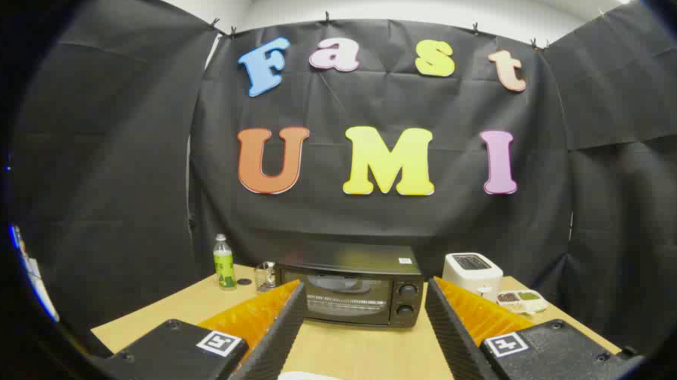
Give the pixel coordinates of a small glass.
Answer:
[265, 276]

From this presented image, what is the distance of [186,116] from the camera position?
34.35 inches

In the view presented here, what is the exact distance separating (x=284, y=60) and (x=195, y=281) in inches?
49.54

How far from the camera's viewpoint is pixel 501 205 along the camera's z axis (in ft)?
2.703

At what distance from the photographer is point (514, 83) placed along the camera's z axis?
807mm

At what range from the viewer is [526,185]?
800 millimetres

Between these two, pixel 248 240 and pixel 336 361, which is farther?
pixel 248 240

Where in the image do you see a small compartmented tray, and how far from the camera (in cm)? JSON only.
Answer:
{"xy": [521, 300], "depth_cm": 48.1}

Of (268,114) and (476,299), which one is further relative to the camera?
(268,114)

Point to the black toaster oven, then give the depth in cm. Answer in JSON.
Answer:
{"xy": [351, 286], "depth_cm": 47.5}

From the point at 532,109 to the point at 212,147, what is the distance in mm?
1461

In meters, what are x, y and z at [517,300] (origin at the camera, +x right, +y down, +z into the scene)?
(0.508, 0.383, 0.486)

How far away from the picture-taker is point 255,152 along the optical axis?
96.6 centimetres

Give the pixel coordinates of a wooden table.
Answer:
[393, 372]

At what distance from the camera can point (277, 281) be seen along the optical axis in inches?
20.75

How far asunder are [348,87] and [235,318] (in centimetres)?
104.2

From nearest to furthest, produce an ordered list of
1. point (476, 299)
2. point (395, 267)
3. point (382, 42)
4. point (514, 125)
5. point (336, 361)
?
point (476, 299) < point (336, 361) < point (395, 267) < point (514, 125) < point (382, 42)

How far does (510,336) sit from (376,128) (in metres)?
0.963

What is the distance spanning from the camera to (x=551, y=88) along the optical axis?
2.446 ft

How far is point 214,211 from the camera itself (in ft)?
3.177

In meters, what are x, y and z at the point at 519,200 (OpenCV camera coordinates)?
(0.753, 0.051, 0.807)

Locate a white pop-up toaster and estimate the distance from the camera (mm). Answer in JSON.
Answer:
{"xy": [474, 272], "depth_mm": 493}

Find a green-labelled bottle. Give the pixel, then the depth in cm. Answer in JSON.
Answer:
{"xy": [223, 261], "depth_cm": 65.9}
